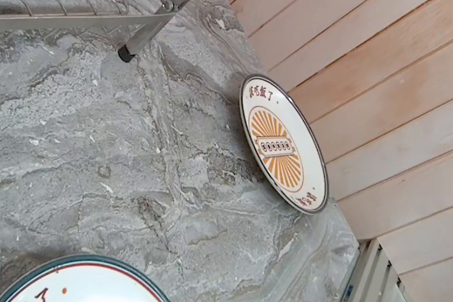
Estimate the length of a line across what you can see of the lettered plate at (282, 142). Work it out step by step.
True size ≈ 19.2 cm
Edges: (250, 77), (317, 211)
Size in the image = √((317 - 250)² + (211 - 77)²) = 150 px
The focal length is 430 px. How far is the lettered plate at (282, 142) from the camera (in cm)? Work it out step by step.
Distance = focal length · true size / size in the image = 430 · 19.2 / 150 = 55.0 cm
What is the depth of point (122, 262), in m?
0.309
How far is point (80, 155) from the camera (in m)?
0.342
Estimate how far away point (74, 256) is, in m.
0.282
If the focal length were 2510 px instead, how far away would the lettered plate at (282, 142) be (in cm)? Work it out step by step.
Distance = focal length · true size / size in the image = 2510 · 19.2 / 150 = 321.3 cm
